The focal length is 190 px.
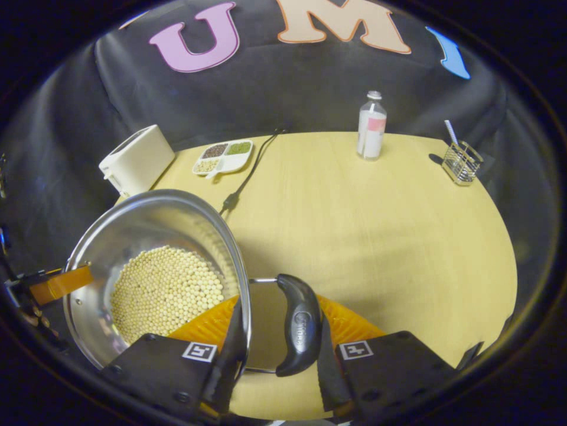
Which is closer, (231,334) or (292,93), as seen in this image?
(231,334)

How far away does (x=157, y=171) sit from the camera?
1.431ft

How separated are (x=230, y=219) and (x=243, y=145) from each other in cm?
26.6

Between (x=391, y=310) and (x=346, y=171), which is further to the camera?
(x=346, y=171)

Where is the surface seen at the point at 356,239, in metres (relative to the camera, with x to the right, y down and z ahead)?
(0.119, 0.048, 0.290)

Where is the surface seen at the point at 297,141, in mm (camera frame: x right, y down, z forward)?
(41, -231, 504)

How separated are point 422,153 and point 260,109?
20.36 inches

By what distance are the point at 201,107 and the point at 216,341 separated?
64.2 centimetres

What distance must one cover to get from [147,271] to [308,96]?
22.98 inches

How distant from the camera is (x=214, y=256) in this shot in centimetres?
18.5

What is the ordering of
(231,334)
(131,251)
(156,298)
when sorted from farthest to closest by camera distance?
(131,251) > (156,298) > (231,334)

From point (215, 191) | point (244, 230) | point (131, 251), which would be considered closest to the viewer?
point (131, 251)

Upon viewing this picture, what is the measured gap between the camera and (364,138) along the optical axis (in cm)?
37.8

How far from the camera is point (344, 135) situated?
0.51 metres

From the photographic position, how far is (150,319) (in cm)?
14.5

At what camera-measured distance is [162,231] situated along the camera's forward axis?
0.666ft

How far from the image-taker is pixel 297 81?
0.40m

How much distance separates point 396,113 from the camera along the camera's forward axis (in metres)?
0.45

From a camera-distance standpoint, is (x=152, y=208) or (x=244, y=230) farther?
(x=244, y=230)

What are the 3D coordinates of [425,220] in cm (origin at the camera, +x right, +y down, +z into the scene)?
(28.0, 1.4, 29.7)

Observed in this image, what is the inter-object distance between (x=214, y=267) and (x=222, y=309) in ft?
0.29

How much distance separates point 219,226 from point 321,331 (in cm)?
11.2

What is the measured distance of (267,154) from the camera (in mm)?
472
